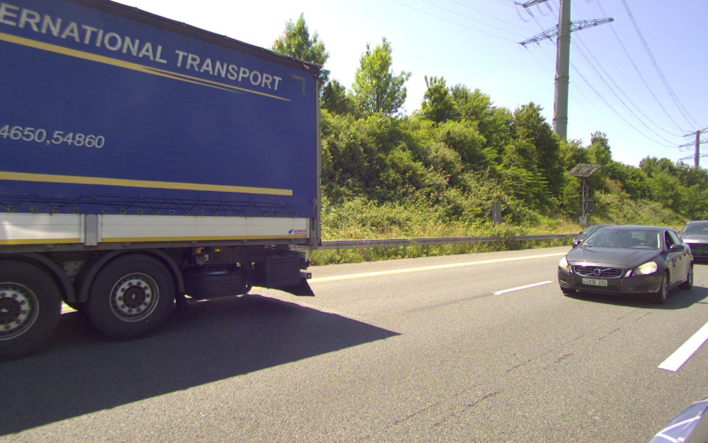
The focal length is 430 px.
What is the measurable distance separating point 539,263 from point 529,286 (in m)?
6.01

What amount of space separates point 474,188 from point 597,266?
22.6 metres

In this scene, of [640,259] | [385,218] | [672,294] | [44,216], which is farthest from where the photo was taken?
[385,218]

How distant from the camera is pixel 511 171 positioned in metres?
37.1

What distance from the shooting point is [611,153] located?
223 feet

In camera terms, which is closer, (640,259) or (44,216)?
(44,216)

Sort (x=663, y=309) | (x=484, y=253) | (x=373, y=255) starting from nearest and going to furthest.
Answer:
(x=663, y=309) → (x=373, y=255) → (x=484, y=253)

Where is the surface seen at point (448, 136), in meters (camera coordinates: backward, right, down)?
(-35.75, 7.68, -6.66)

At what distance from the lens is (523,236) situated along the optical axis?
2707cm

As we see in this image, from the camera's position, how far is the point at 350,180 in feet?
77.7

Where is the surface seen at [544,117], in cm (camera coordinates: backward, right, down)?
(-4766, 2038, -1073)

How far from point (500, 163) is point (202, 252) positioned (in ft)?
123

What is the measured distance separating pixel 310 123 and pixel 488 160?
30.6m

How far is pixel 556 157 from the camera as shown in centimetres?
4693

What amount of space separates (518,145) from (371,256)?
29247 mm

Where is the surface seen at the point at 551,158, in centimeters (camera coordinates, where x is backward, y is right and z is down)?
(-4609, 2042, -624)

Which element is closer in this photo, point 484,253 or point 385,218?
point 484,253

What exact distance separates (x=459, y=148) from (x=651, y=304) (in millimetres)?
28492

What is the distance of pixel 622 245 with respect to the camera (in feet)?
34.7

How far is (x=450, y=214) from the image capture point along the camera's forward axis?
2625 centimetres

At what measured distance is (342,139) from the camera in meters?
25.5

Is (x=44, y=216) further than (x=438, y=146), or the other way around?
(x=438, y=146)

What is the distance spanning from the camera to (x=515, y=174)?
37.3 meters
